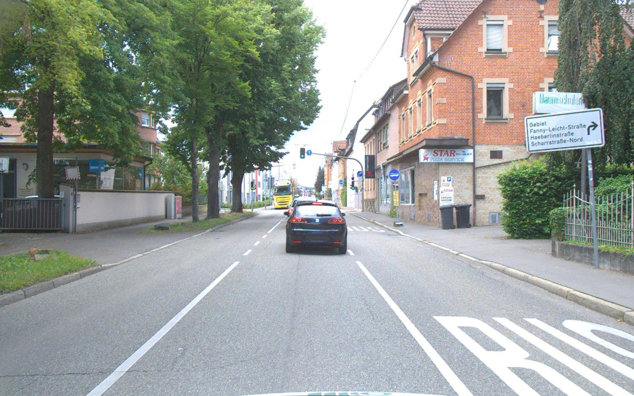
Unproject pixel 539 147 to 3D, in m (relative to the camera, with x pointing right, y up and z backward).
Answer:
(4.64, 0.97, -11.41)

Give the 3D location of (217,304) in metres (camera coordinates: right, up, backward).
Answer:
(-1.48, -1.49, -7.57)

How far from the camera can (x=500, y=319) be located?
7.00m

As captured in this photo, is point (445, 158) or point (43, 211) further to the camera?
point (445, 158)

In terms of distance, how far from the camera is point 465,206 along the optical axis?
80.1ft

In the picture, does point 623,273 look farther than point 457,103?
No

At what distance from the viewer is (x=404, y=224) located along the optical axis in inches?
1159

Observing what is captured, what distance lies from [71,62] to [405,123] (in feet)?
75.7

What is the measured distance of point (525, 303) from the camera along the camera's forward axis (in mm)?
8163

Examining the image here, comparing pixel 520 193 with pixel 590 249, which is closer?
pixel 590 249

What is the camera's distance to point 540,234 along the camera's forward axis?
1821 cm

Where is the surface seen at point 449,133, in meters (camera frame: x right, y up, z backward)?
(6.08, 2.80, -25.38)

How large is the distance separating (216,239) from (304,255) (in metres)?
7.41

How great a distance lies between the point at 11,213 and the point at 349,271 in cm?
1653

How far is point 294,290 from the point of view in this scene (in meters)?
8.67

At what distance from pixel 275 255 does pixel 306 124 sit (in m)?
32.6

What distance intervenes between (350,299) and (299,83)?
34.9m

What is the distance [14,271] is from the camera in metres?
9.58

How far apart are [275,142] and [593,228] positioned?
34.6 metres

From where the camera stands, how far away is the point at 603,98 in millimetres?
15664

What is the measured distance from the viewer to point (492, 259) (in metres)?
13.2

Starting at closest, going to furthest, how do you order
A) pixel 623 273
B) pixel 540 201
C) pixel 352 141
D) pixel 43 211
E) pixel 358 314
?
pixel 358 314 < pixel 623 273 < pixel 540 201 < pixel 43 211 < pixel 352 141

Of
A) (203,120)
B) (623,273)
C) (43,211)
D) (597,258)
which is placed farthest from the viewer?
(203,120)
